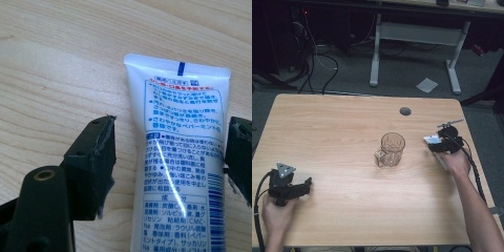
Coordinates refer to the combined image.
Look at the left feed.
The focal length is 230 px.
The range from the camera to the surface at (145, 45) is 144mm.
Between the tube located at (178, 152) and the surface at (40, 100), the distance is 88mm.
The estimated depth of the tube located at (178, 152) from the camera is 93mm.
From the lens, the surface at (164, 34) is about 146mm away.
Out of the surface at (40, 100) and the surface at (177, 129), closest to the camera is the surface at (177, 129).
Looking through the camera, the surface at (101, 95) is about 137mm away.
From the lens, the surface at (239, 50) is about 139mm away.
